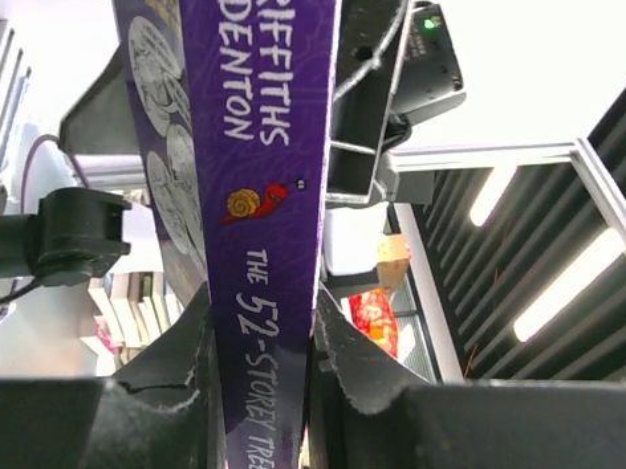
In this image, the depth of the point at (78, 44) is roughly 67 cm.
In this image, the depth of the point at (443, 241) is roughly 436 cm.
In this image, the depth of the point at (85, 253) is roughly 46 cm.
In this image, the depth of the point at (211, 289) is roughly 10 cm.
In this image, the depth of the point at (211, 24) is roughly 7 cm.
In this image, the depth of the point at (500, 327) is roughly 365 cm.
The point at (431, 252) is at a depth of 453 cm.
